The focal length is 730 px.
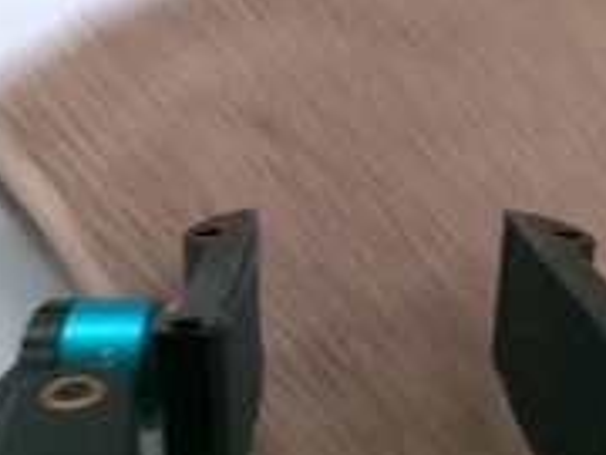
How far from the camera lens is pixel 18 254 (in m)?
0.143

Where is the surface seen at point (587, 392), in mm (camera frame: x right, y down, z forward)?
(30, 17, 76)

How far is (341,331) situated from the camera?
13.1 cm

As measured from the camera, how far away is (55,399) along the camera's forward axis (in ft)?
0.223

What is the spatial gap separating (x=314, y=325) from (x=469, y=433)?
0.032 metres

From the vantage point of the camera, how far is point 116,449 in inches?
2.40

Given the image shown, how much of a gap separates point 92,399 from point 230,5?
12.1 cm

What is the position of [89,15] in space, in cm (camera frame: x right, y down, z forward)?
(-5.3, -5.3, 18.3)

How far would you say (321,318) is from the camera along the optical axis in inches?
5.19

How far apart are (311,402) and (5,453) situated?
0.219ft

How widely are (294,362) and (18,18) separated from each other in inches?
4.57

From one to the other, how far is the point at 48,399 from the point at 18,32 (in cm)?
13.5

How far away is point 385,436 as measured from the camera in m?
0.120

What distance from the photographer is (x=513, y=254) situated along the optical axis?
9.9 cm

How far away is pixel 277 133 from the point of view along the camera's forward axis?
151 mm

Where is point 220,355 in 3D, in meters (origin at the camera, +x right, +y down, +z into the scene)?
(-0.008, 0.013, 0.073)

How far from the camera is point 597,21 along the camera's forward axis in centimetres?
26.7

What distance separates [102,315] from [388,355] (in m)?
0.063
